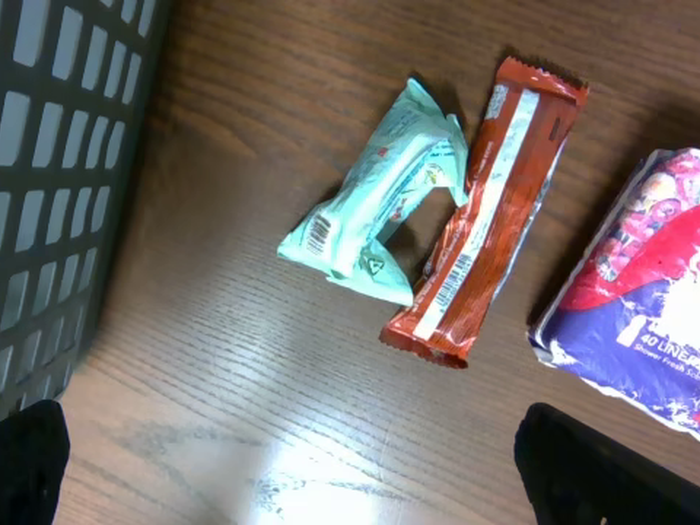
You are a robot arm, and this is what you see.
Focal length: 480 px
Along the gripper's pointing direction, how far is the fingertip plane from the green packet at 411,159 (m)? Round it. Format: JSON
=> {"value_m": 0.17}
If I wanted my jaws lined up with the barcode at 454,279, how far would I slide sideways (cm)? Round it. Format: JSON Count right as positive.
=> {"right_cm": 9}
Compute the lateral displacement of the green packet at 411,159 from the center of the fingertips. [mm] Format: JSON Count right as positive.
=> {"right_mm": 63}
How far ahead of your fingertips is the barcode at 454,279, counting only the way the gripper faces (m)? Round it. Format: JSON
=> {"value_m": 0.16}
